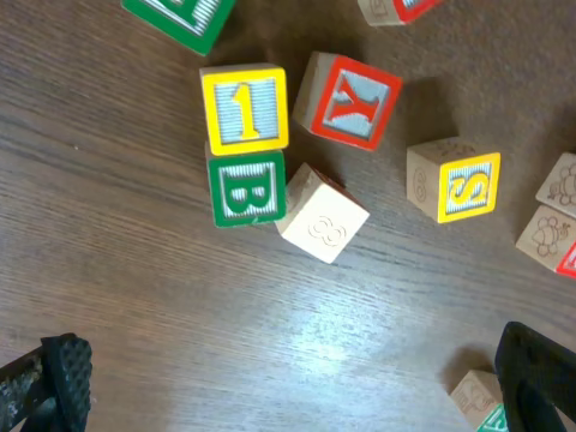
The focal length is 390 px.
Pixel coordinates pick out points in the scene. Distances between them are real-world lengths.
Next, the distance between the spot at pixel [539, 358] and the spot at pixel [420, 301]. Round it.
18 cm
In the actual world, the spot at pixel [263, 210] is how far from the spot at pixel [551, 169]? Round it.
18 cm
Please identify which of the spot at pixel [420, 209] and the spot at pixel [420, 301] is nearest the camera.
the spot at pixel [420, 209]
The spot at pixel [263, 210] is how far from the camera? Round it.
16 cm
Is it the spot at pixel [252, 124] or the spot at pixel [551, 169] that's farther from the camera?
the spot at pixel [551, 169]
